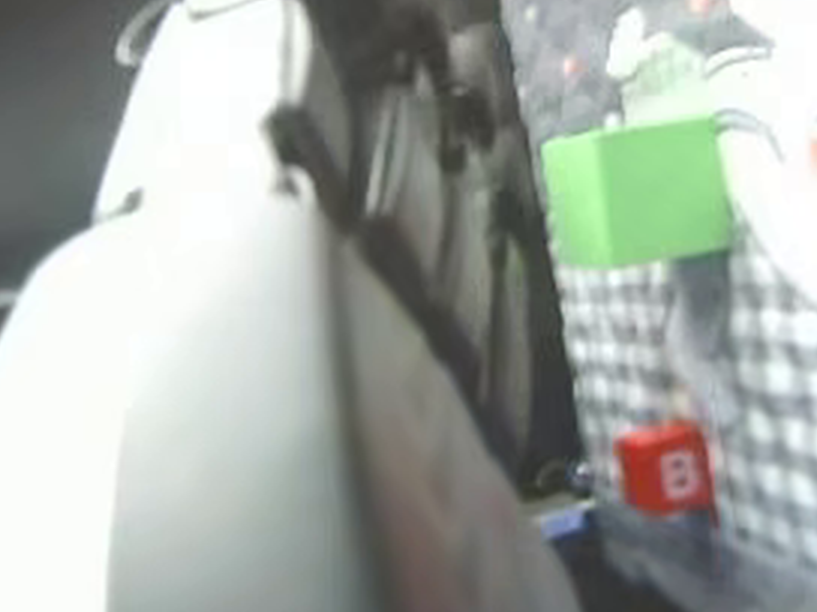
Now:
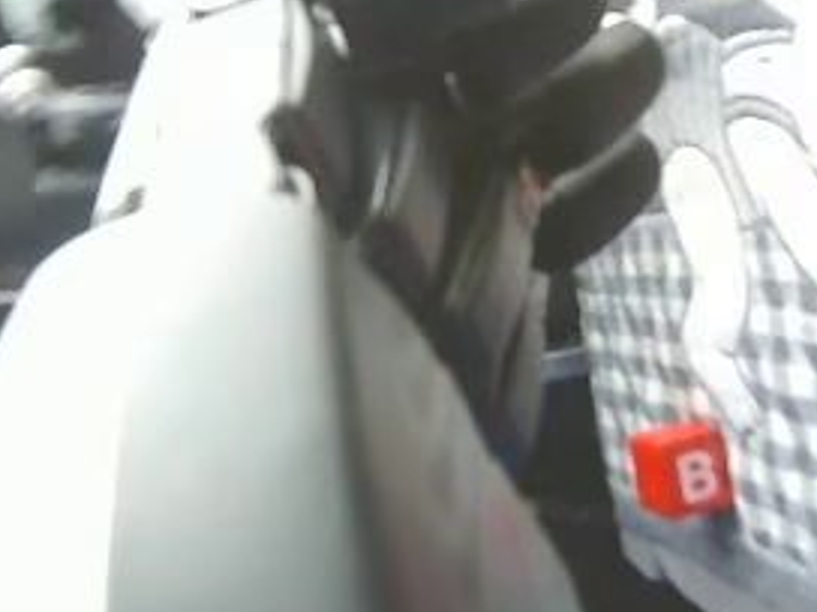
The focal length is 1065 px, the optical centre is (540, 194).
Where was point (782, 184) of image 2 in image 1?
[761, 192]
